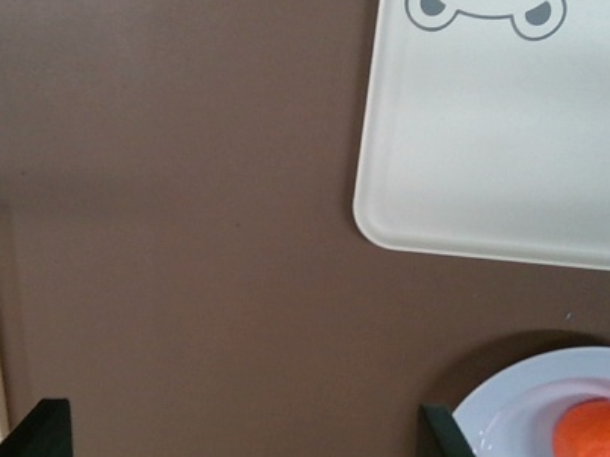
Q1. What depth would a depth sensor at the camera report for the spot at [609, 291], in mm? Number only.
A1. 457

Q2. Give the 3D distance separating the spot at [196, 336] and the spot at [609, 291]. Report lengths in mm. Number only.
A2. 325

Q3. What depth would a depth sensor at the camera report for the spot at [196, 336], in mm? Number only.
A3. 478

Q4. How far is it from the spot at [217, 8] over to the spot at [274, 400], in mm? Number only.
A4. 315

